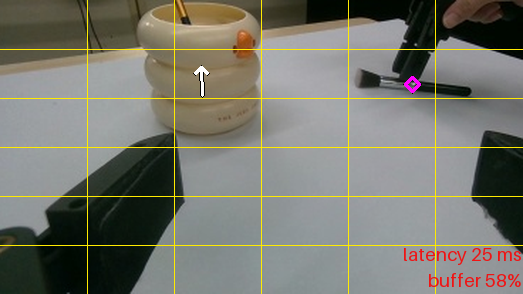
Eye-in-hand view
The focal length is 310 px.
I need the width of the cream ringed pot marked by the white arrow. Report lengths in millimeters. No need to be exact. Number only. 96
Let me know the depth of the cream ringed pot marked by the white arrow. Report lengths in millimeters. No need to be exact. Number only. 244
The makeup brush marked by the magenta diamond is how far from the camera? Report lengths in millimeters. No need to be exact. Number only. 393
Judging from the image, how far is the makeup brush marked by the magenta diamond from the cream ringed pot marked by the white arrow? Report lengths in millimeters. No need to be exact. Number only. 269
